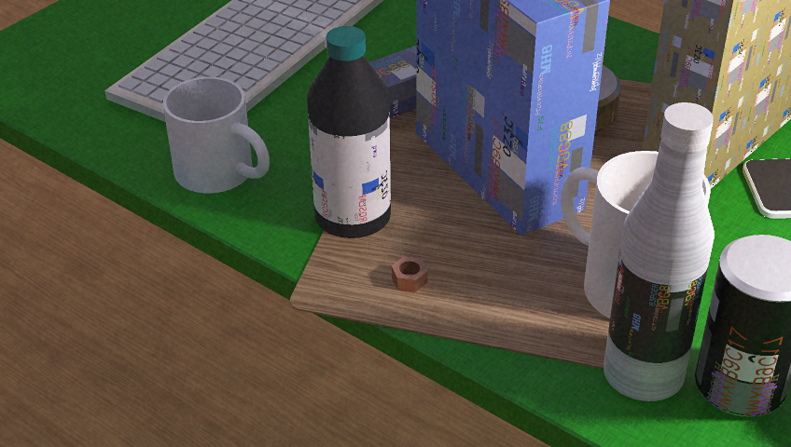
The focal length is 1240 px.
So how far is the bottle at pixel (x=662, y=264) from the nut at pixel (x=409, y=268)? Answer in a sentence.
It's about 24.9 centimeters.
Estimate depth: the bottle at pixel (x=662, y=264). Tell me briefly.
Depth: 81.2 centimeters.
Distance from the can at pixel (x=748, y=329) to the box at pixel (x=512, y=98)? Tell me briefly.
Looks like 26.5 centimeters.
Compute the depth of the nut at pixel (x=409, y=268) in camera coordinates. Answer in a sentence.
I'd estimate 100.0 centimeters.
Estimate, in the real 3D scene, the distance from the spot at (x=504, y=120) to the spot at (x=169, y=428). Answer in a sentence.
The distance is about 112.4 centimeters.
Which of the two, the spot at (x=353, y=204) or the can at pixel (x=748, y=329), is further from the camera? Answer in a sentence.
That's the spot at (x=353, y=204).
Roughly how far is the spot at (x=304, y=142) from the spot at (x=617, y=109) in the actual scene? Tell me briefly.
Roughly 29.3 centimeters.
Looking at this photo, is the box at pixel (x=512, y=98) farther from the camera than the spot at (x=617, y=109)?
no
